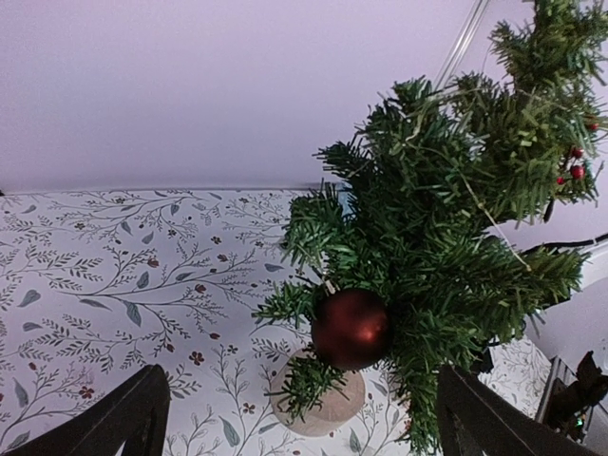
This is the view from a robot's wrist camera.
Which way, right or left, would I slide the gripper in a photo edit to move it toward the tree? right
A lid slides in horizontally and hides the tree only after hiding the dark red ball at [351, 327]. From which side of the image does it enter: left or right? left
